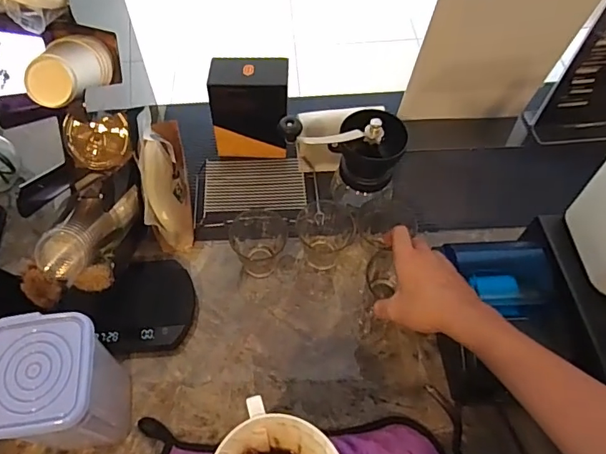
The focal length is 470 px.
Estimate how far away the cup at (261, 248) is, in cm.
67.1
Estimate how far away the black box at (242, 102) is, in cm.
74.1
